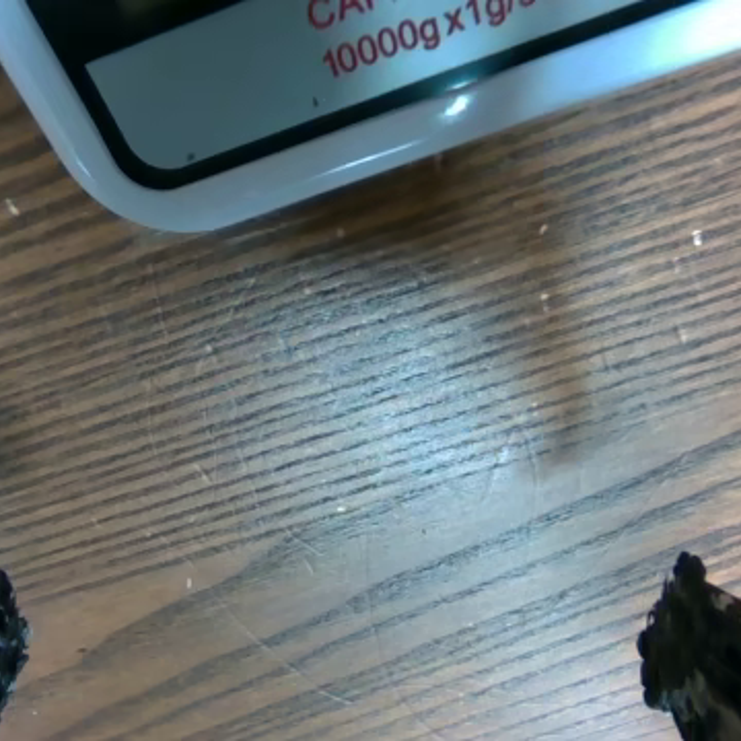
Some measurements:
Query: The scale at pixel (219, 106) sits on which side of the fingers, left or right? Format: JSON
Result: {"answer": "left"}
